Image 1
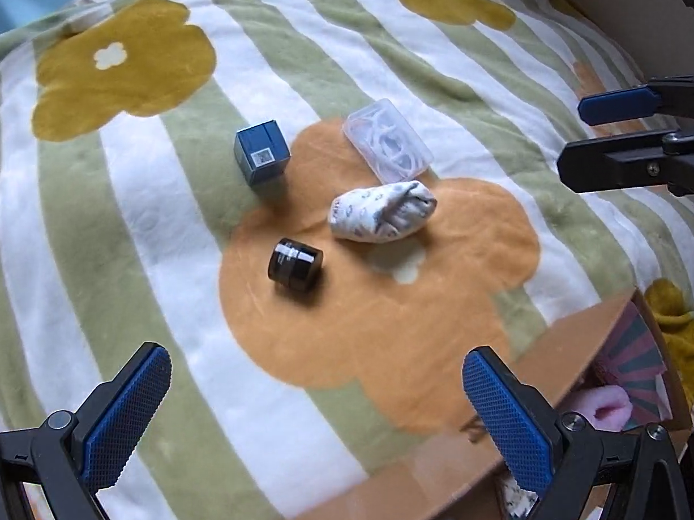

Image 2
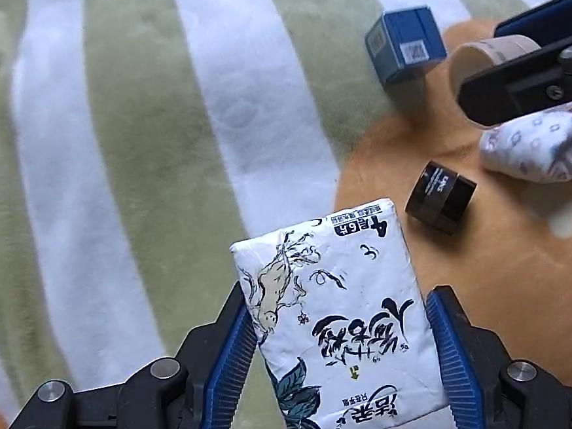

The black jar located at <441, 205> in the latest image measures 3.3cm across.
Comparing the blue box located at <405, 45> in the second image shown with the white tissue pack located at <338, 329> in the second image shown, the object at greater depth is the blue box.
